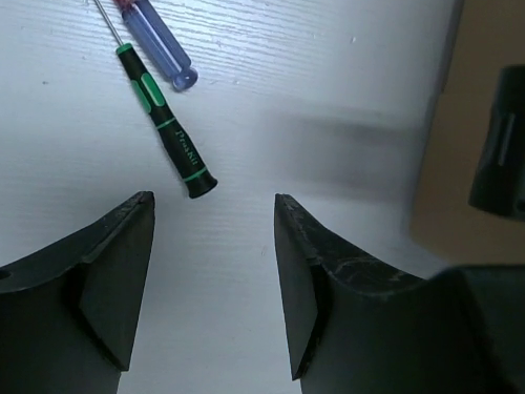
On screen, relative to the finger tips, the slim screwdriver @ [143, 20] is higher.
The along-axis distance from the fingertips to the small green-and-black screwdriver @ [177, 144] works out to 76 millimetres.
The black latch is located 102 millimetres from the end effector's fingertips.
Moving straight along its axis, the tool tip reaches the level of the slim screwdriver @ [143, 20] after 120 millimetres.
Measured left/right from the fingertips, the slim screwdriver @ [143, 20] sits 42 millimetres to the left.
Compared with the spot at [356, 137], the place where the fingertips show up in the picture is lower.
